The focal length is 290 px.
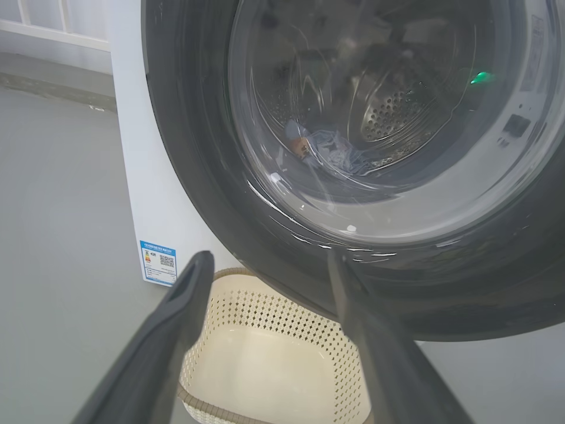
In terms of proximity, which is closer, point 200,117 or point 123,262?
point 200,117

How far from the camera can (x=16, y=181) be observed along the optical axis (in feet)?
2.112

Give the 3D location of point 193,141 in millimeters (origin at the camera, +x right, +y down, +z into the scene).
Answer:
(-103, -83, 333)

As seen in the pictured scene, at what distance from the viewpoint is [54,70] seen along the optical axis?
93.0cm

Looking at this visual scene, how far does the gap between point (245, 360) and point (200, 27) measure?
484 mm

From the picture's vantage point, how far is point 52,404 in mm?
374

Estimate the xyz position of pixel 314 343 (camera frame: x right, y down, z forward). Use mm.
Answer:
(59, 238, 527)

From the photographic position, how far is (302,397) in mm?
462

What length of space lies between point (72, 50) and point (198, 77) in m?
0.959

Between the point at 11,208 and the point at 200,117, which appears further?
the point at 11,208

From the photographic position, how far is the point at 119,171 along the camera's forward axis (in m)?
0.735

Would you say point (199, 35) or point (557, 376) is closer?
point (199, 35)

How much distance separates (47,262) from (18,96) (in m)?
0.704

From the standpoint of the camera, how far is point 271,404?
445 millimetres

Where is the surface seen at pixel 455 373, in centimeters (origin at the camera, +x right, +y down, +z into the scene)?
(32.0, 29.8, 53.1)

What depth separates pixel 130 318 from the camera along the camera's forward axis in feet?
1.624

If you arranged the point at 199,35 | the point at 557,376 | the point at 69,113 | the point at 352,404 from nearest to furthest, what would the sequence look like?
1. the point at 199,35
2. the point at 352,404
3. the point at 557,376
4. the point at 69,113

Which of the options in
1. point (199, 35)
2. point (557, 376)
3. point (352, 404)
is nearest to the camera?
point (199, 35)

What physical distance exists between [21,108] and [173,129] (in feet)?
2.856

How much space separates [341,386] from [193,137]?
44.2cm

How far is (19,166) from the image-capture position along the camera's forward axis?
67.1 centimetres

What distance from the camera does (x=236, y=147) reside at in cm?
35.2

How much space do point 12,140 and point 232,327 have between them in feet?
2.548
